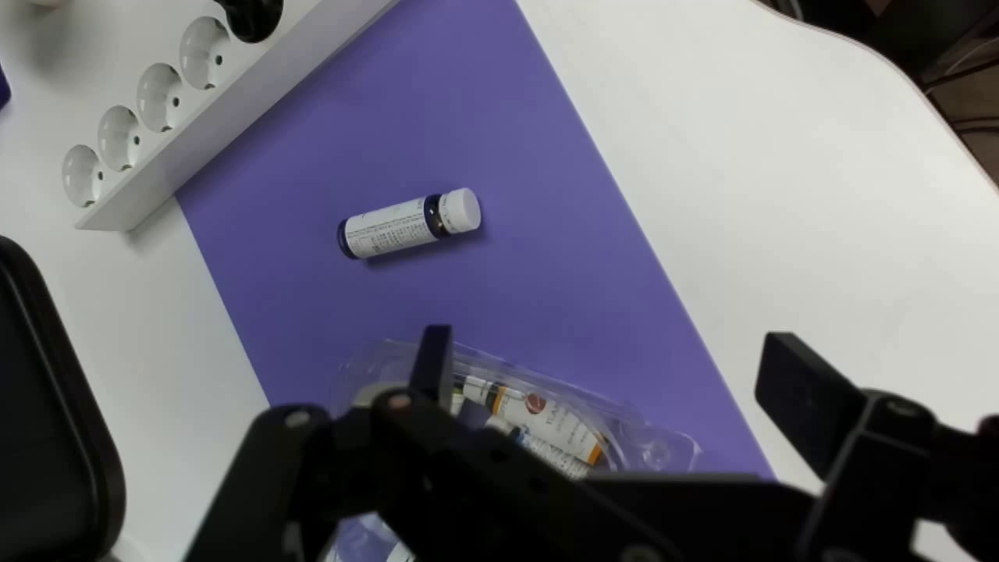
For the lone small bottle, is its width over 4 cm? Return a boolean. false
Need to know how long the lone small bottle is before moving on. My estimate is 8.0 cm.
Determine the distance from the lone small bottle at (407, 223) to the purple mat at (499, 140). About 6.5 cm.
